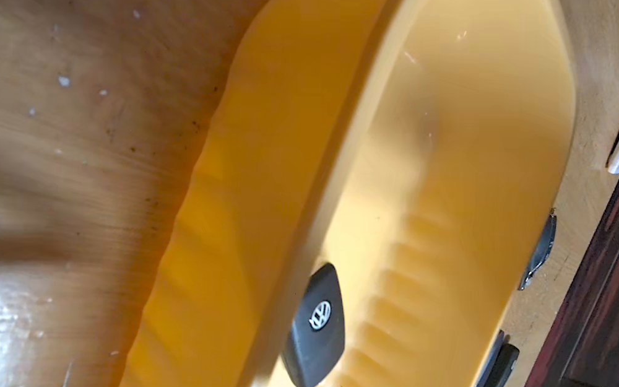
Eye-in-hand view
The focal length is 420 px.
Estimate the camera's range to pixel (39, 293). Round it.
11 cm
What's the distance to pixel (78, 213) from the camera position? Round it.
11 cm
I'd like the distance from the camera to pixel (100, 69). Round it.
11 cm
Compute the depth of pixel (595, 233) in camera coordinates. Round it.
76 cm
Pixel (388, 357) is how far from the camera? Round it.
24 cm
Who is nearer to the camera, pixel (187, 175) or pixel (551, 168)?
pixel (187, 175)
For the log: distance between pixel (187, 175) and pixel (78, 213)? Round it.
4 cm
